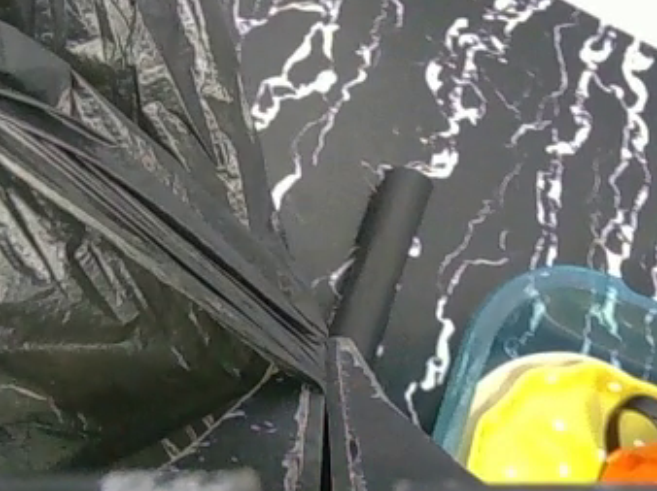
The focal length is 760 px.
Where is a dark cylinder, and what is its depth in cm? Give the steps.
Location: (397, 206)
Endpoints: (356, 253), (404, 269)
Apparent size = √((404 - 356)² + (269 - 253)²) = 51 px
Actual size ≈ 3.3 cm
Distance from the camera = focal length × actual size / apparent size = 760 × 3.3 / 51 = 49.2 cm
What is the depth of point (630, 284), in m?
0.57
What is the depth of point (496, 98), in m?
0.60
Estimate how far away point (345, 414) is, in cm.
10.0
